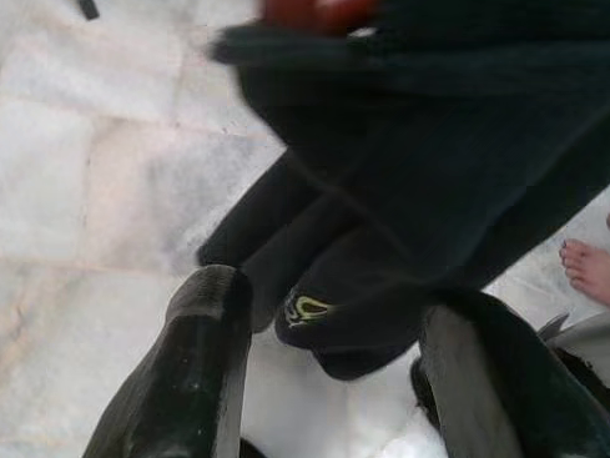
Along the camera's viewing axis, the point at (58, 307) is 684 mm out.
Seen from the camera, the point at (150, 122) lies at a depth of 814 mm.
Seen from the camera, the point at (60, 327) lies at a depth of 676 mm.
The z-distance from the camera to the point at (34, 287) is 687 mm.
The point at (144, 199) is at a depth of 766 mm.
